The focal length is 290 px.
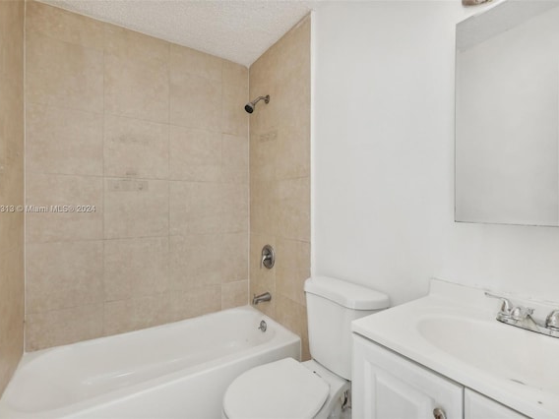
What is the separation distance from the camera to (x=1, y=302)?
3.95 feet

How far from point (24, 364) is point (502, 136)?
2365mm

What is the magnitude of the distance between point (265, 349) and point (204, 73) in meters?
1.92

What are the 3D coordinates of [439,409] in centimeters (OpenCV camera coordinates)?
(35, 44, 63)

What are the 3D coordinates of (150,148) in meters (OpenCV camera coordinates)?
(-0.86, -0.41, 1.94)

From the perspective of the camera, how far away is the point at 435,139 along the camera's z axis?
1.09m

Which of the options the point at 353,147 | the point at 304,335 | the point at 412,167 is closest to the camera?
the point at 412,167

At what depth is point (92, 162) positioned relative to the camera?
5.81ft

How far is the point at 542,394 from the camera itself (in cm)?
51

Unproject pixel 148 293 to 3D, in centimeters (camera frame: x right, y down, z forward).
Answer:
(-87, 56, 195)

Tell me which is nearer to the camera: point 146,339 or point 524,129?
point 524,129

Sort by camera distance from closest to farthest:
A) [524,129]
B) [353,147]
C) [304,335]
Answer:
[524,129] → [353,147] → [304,335]

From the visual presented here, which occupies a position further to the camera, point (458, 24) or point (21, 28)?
point (21, 28)

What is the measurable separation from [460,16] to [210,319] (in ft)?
7.19

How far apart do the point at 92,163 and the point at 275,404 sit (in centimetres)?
165

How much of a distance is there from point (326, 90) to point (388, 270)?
1.00 meters

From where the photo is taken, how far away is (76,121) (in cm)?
173

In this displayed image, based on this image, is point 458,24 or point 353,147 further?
point 353,147

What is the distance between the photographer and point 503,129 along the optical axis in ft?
2.98

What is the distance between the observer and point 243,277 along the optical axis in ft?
7.62

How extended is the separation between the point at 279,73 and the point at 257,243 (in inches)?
48.0

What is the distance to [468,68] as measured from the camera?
0.97 metres

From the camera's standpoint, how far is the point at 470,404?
0.58 m
